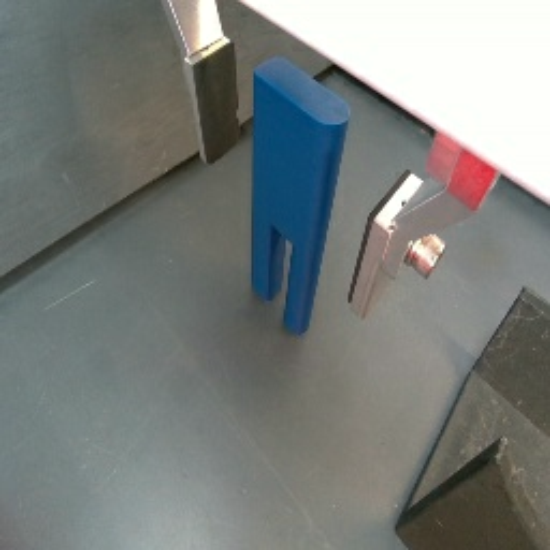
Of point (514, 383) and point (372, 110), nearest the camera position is point (514, 383).
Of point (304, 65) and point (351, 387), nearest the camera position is point (351, 387).
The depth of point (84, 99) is 20.6 centimeters.
